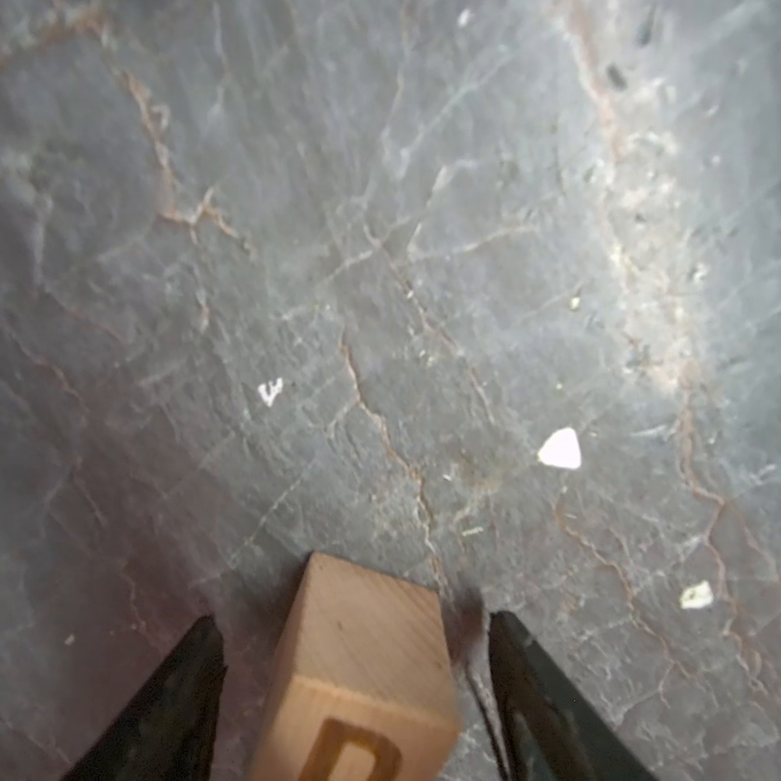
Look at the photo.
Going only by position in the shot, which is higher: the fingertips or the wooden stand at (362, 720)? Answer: The fingertips.
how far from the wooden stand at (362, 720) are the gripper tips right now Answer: 2.4cm.
